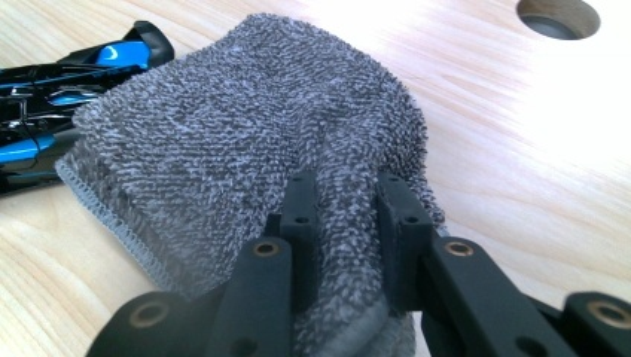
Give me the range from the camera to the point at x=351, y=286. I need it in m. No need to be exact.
0.07 m
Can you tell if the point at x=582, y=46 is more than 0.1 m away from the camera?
yes
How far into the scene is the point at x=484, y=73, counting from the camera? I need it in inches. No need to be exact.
7 in
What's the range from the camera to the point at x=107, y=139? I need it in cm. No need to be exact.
10 cm
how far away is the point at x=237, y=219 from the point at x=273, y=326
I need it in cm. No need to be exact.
5 cm
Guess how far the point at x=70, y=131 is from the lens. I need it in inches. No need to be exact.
6 in
